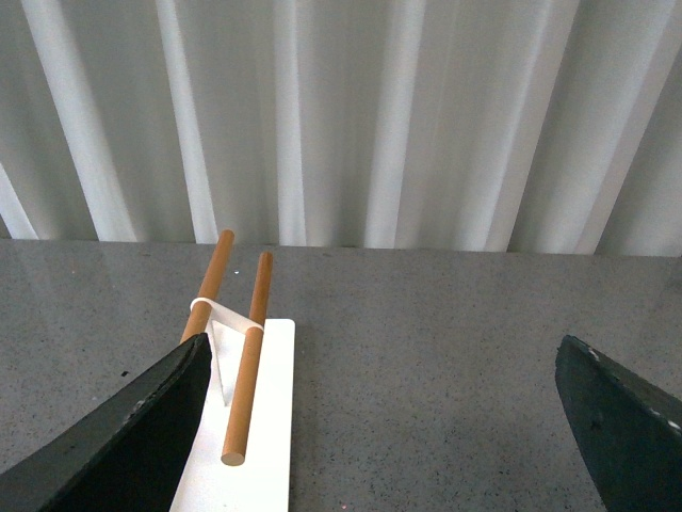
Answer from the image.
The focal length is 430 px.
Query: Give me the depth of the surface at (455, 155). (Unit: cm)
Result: 64.4 centimeters
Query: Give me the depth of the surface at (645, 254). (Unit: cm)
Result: 73.9 centimeters
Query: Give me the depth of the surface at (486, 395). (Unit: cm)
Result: 44.8 centimeters
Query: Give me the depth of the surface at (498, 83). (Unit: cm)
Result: 57.5 centimeters
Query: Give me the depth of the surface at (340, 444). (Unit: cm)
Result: 38.9 centimeters
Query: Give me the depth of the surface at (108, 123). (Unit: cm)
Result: 58.8 centimeters
